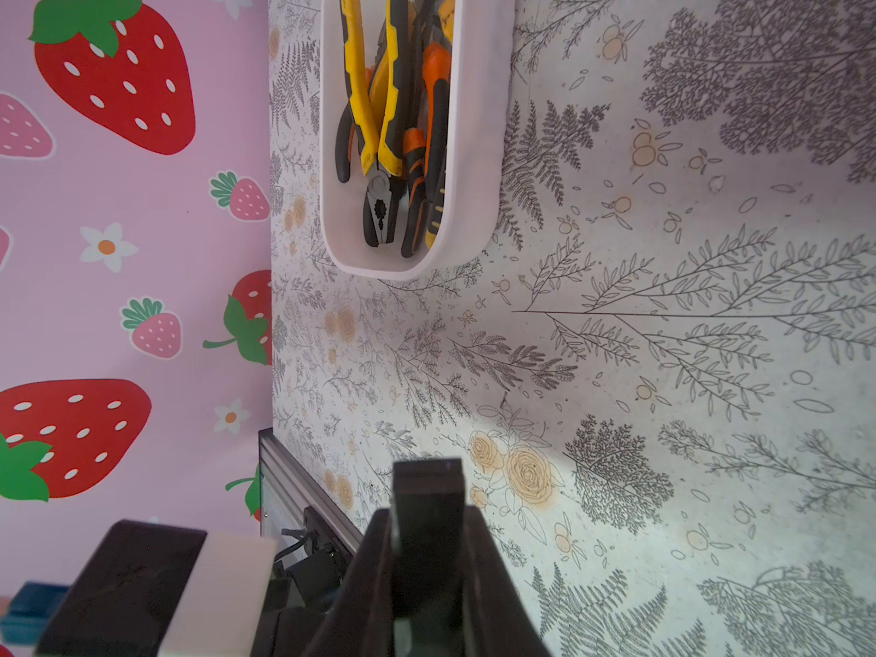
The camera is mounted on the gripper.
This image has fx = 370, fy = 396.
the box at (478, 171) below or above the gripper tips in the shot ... above
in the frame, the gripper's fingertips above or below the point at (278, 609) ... above
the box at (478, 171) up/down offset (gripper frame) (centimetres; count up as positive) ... 6
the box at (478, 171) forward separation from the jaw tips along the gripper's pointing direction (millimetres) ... 181
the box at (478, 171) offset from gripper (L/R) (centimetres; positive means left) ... -3
